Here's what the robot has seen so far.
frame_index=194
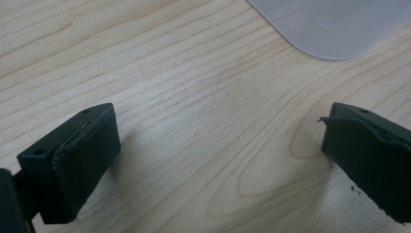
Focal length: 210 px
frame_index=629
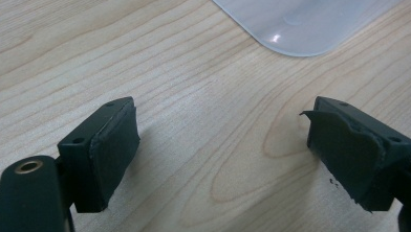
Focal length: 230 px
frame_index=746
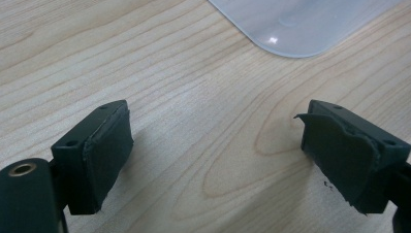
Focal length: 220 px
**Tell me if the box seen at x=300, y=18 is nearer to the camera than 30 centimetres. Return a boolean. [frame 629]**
True

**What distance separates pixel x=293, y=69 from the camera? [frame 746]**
About 12.4 centimetres

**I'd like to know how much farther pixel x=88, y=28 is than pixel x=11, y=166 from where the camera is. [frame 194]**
About 2.9 centimetres

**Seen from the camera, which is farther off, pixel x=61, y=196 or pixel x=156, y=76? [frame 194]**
Pixel x=156, y=76

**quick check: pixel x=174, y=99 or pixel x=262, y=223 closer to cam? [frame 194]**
Pixel x=262, y=223

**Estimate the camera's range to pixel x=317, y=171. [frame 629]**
About 10.0 centimetres

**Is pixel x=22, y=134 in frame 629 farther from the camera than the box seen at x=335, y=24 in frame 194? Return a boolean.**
False

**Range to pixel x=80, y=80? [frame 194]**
About 11.0 centimetres

